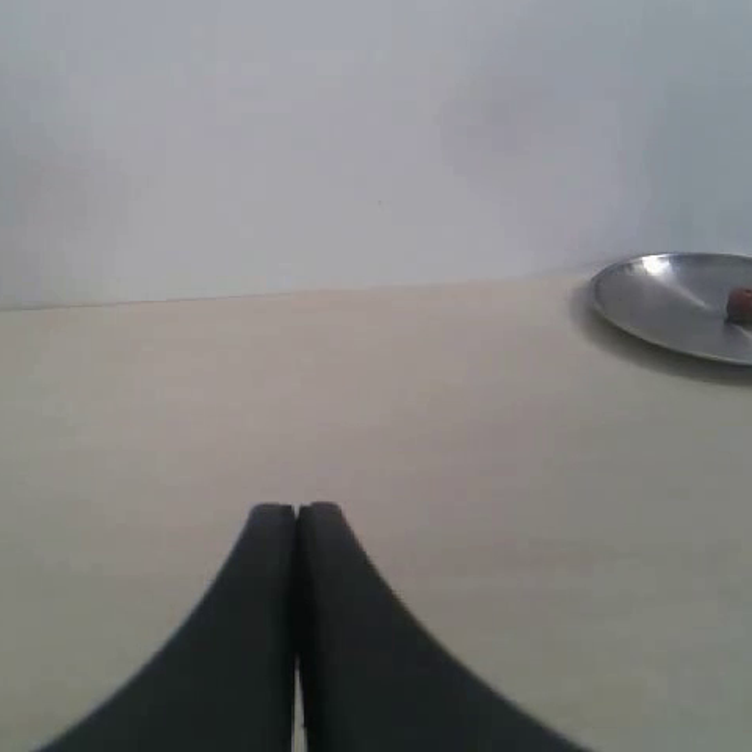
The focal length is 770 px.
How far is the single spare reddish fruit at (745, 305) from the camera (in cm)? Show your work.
Physical size ≈ 2.9 cm
Endpoints: (740, 327), (749, 289)
Size in pixels = √((749 − 740)² + (327 − 289)²) = 39 px
Depth = focal length × physical size ÷ size in pixels = 770 × 2.9 ÷ 39 = 57.3 cm
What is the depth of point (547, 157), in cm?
62.0
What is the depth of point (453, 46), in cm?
57.4
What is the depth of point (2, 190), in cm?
63.1
